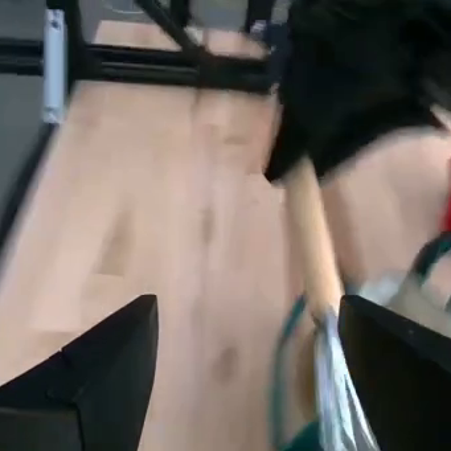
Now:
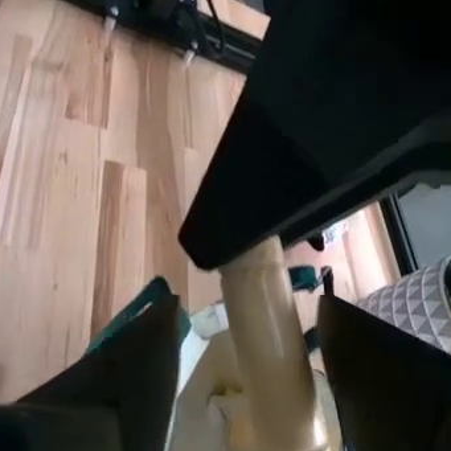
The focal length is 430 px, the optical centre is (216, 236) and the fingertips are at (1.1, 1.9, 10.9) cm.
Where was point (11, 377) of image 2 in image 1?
[239, 356]
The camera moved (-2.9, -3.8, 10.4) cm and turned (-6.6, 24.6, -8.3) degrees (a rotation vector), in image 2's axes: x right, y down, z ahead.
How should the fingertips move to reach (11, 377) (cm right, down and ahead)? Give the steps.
Match in image 1: (239, 356)
Lens distortion: small
With the camera's turn undone = (239, 356) rotated by (6.6, -24.6, 8.3) degrees = (33, 299)
Shift in y = 299 - 377 = -78 px
Pixels from centre = 299 - 236 = 63 px
Depth = (focal length * move down - pixels from centre * move ahead) / shift = (430 * (-3.8) - 63 * 10.4) / (-78) = (-1634 - 655.2) / (-78) = -2289.2 / (-78) = 29.3 cm
Right of the camera: about -14.1 cm
Down from the camera: about 9.6 cm
Offset = (right, down, depth) - fingertips = (-14.1, 9.6, 29.3) - (1.1, 1.9, 10.9) = (-15.2, 7.7, 18.4) cm
Between the fingers? no
